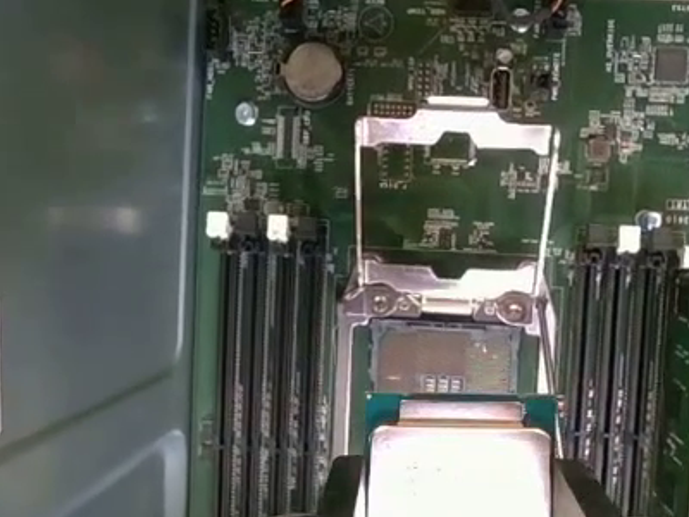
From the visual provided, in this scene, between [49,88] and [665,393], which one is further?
[665,393]

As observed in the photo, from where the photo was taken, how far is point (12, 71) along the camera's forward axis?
139 millimetres

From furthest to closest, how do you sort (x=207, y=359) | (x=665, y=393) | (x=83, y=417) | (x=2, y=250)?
(x=207, y=359)
(x=665, y=393)
(x=83, y=417)
(x=2, y=250)

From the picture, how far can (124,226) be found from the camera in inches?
7.88

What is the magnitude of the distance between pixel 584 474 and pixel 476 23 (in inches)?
6.18

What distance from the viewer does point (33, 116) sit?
148 millimetres

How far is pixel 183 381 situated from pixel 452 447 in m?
0.124

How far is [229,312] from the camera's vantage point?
0.801 ft

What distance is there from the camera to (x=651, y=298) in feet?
0.726

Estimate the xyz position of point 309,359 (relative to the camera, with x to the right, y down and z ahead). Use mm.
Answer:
(-12, 36, 242)

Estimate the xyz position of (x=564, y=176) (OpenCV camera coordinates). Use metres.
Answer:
(0.076, -0.028, 0.228)

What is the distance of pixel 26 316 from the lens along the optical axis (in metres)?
0.154

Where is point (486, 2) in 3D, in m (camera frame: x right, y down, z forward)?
(0.049, -0.088, 0.231)

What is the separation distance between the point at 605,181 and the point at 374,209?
8.0 centimetres

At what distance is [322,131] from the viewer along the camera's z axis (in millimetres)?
240

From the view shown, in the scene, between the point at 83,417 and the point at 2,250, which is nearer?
the point at 2,250

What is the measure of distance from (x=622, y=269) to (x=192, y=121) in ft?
0.512

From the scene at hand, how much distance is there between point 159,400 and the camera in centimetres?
23.0

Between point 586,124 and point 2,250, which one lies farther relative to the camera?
point 586,124

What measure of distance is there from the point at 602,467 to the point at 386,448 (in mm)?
112

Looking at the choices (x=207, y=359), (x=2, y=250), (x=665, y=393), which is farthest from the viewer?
(x=207, y=359)

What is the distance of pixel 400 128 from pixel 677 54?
10.2 cm

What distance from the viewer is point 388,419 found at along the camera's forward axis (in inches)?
6.22
